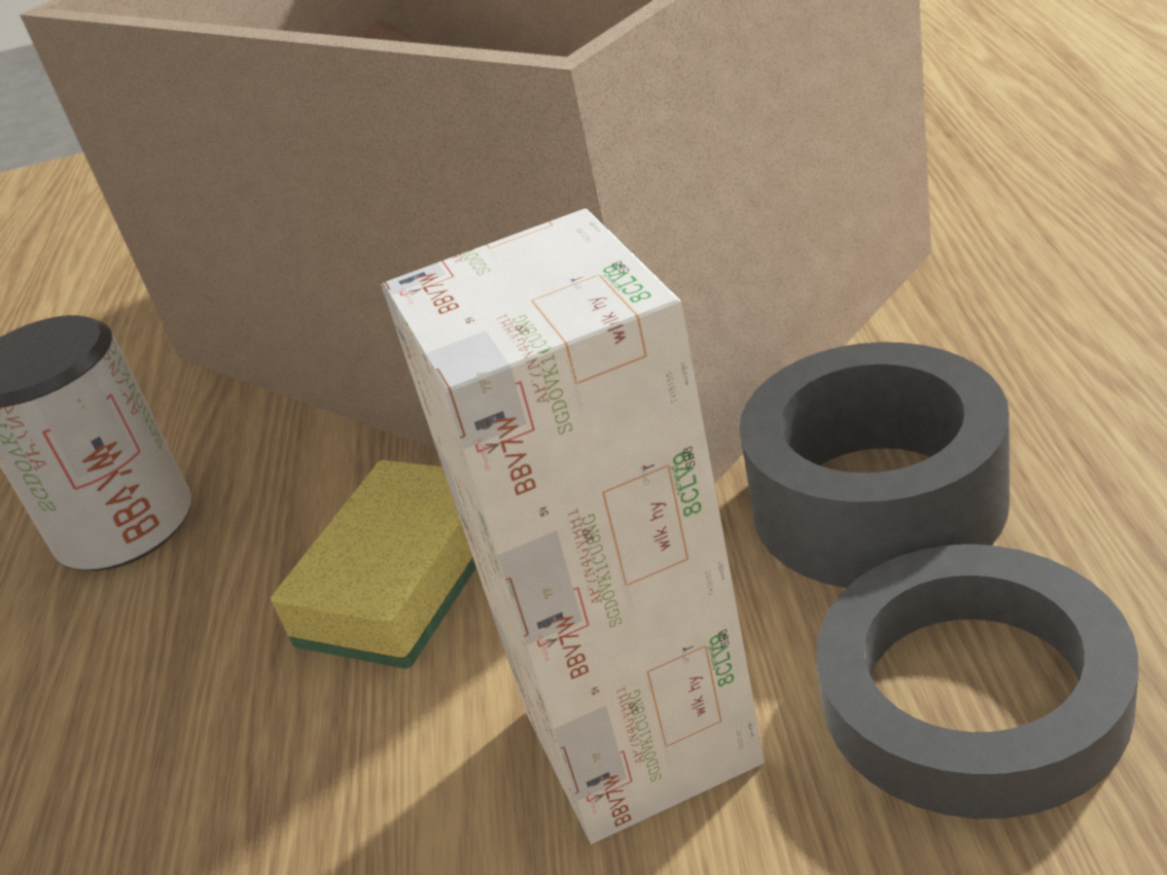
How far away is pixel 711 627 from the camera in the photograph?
0.43 meters

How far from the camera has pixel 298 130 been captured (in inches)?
22.97

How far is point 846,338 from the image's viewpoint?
0.68m

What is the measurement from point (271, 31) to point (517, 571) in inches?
12.08

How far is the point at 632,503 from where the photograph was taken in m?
0.39

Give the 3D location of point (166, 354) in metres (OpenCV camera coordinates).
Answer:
(-0.263, -0.053, 0.816)

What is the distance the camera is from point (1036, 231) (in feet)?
2.38

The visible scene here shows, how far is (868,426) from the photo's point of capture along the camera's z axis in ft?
1.96

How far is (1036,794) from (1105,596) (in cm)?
8.5

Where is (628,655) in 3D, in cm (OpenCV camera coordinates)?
(1.5, 7.1, 41.9)

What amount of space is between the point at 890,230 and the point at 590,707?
363 millimetres

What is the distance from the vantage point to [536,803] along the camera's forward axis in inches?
18.88

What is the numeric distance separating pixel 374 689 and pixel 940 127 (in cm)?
54.4

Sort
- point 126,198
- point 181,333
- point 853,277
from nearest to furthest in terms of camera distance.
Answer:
point 853,277, point 126,198, point 181,333

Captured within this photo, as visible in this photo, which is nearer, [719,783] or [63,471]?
[719,783]

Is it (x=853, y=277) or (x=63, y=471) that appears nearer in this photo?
(x=63, y=471)

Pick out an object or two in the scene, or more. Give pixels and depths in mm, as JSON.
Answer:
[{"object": "can", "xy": [86, 445], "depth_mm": 605}]

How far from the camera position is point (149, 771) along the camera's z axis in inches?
20.94
